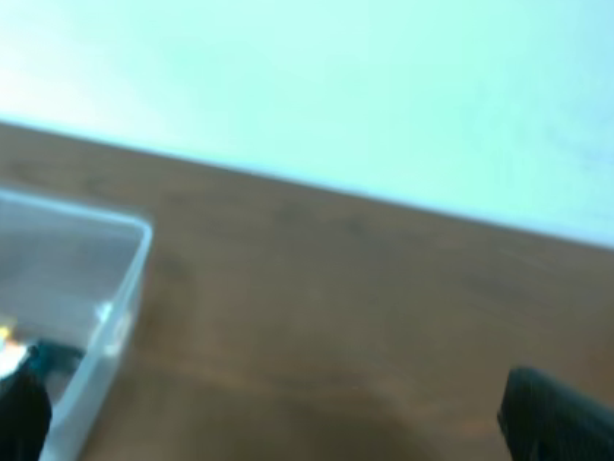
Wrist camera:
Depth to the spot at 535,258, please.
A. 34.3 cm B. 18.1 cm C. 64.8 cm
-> C.
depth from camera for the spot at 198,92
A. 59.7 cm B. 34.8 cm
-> A.
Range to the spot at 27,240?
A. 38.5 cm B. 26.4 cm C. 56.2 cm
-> A.
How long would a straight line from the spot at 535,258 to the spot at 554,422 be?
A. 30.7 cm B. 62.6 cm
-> B.
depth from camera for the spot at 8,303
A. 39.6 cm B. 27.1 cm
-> A.
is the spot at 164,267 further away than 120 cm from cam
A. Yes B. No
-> B.
